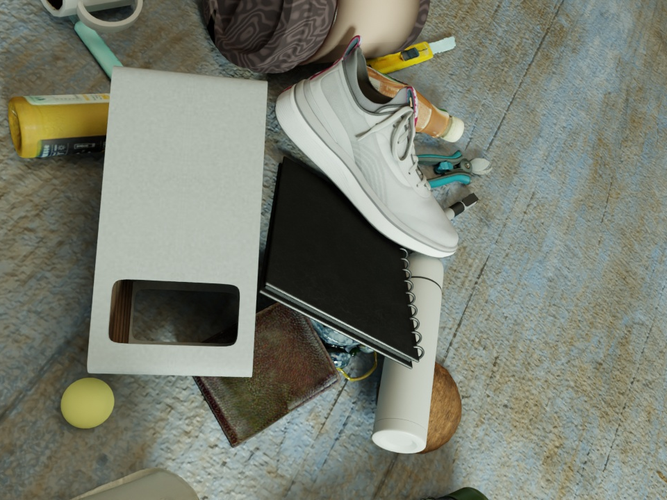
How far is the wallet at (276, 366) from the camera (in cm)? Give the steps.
Edges: (207, 405), (318, 336)
True span across the line of sight: about 12.1 cm
Span in the image = sqrt((318 - 207)^2 + (405 - 336)^2) = 131 px
Focal length: about 640 px
Distance = focal length * true span / span in the image = 640 * 12.1 / 131 = 59.1 cm
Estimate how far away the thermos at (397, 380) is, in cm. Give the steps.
Edges: (426, 256), (395, 452)
True span across the line of sight: about 21.1 cm
Span in the image = sqrt((426 - 395)^2 + (452 - 256)^2) = 198 px
Distance = focal length * true span / span in the image = 640 * 21.1 / 198 = 68.2 cm
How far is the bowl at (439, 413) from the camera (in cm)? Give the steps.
Edges: (439, 363), (422, 453)
True span across the line of sight: about 9.9 cm
Span in the image = sqrt((439 - 422)^2 + (453 - 363)^2) = 92 px
Distance = focal length * true span / span in the image = 640 * 9.9 / 92 = 68.9 cm
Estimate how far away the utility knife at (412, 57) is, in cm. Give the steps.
Edges: (370, 67), (455, 38)
True span across the line of sight: about 12.3 cm
Span in the image = sqrt((455 - 370)^2 + (67 - 38)^2) = 90 px
Distance = focal length * true span / span in the image = 640 * 12.3 / 90 = 87.5 cm
